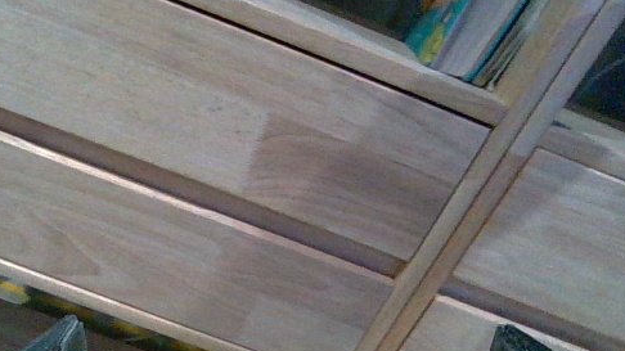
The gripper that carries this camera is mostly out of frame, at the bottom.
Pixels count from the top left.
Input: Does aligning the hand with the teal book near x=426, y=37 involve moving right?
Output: Yes
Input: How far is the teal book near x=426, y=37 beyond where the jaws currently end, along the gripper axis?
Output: 39.0 centimetres
